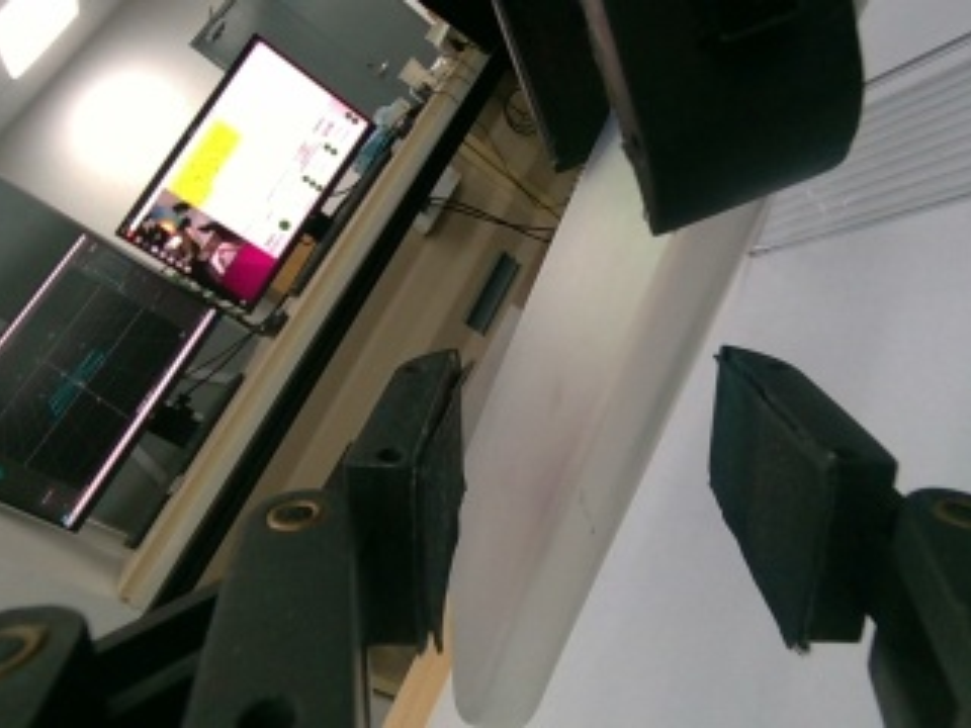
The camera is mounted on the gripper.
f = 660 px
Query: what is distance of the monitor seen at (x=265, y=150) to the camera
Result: Roughly 169 cm from the viewpoint.
